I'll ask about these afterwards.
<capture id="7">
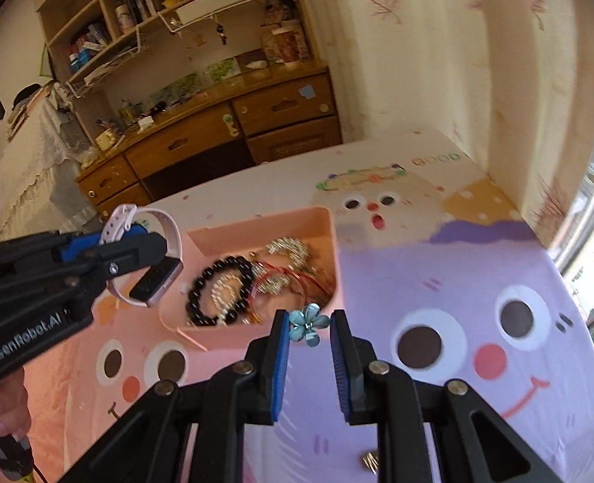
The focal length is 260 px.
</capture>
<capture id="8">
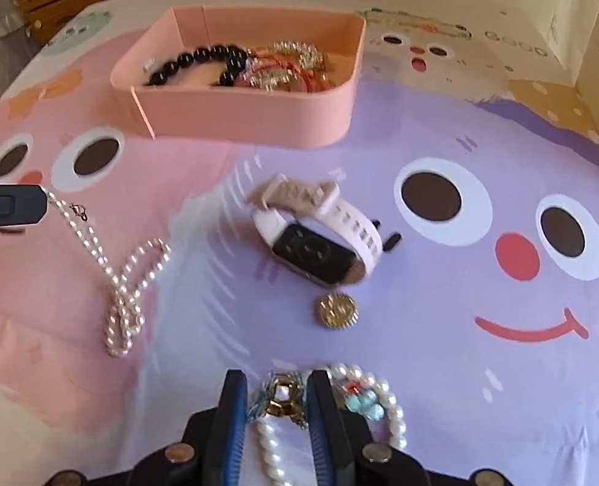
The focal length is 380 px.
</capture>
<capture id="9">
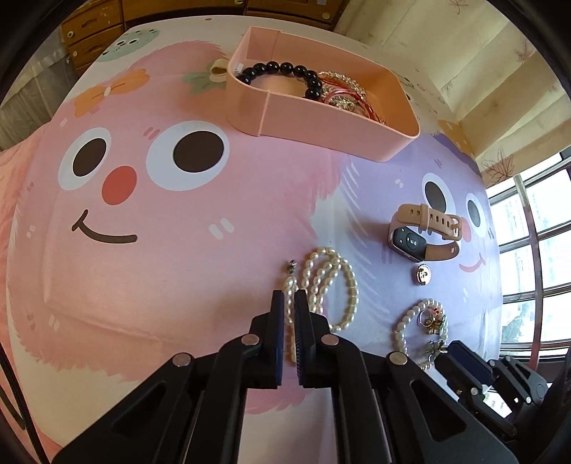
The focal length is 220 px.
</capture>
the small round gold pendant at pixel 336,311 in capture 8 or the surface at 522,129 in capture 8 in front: small round gold pendant at pixel 336,311 in capture 8
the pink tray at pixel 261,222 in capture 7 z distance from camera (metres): 0.286
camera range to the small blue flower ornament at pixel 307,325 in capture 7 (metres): 0.128
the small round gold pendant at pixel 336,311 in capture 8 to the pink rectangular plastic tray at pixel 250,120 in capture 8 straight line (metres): 0.134
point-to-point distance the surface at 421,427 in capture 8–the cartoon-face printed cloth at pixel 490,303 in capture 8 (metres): 0.080
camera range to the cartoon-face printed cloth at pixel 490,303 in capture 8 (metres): 0.191
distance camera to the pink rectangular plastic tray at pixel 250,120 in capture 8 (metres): 0.233
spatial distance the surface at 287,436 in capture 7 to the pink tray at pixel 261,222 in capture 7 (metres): 0.215
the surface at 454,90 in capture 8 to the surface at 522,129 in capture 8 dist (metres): 0.066
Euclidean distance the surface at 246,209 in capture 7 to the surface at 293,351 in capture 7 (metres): 0.228
